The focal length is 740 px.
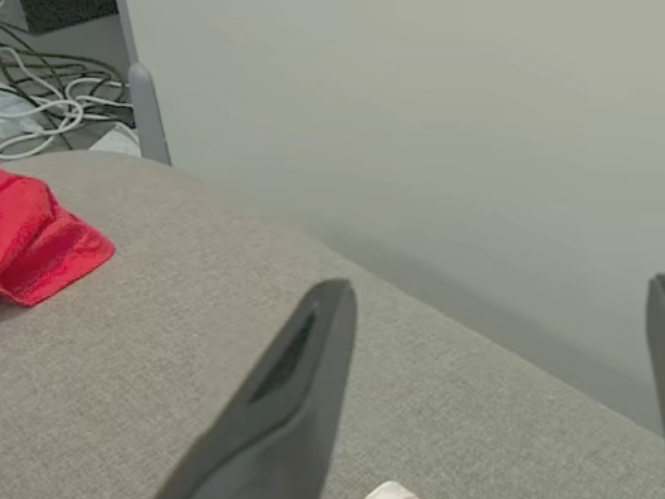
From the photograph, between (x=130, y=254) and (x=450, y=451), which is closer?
(x=450, y=451)

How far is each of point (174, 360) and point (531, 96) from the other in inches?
13.27

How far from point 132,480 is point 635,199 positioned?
1.267ft

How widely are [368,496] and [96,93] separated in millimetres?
1307

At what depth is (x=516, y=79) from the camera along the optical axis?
0.56 m

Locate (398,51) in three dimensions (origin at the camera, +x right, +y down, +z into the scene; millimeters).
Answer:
(56, -173, 641)

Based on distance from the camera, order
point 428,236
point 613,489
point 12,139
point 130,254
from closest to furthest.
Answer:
1. point 613,489
2. point 130,254
3. point 428,236
4. point 12,139

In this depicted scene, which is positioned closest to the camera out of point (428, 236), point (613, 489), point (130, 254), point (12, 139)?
point (613, 489)

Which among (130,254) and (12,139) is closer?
(130,254)

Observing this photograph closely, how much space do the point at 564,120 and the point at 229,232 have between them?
261 millimetres

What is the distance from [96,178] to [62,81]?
1108 millimetres

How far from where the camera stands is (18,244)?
0.40m

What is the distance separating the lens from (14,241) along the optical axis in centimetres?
39.3

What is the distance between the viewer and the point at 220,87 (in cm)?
88.6

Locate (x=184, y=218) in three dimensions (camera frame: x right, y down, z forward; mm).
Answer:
(-87, -19, 475)

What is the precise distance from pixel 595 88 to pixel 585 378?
27.2cm

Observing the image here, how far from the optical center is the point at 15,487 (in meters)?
0.31

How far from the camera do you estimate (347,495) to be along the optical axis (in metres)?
0.30

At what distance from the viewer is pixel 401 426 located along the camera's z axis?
33.1cm

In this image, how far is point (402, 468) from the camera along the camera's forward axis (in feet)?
1.02

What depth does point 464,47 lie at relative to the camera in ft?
1.92

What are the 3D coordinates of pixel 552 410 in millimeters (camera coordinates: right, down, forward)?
(102, 76, 343)
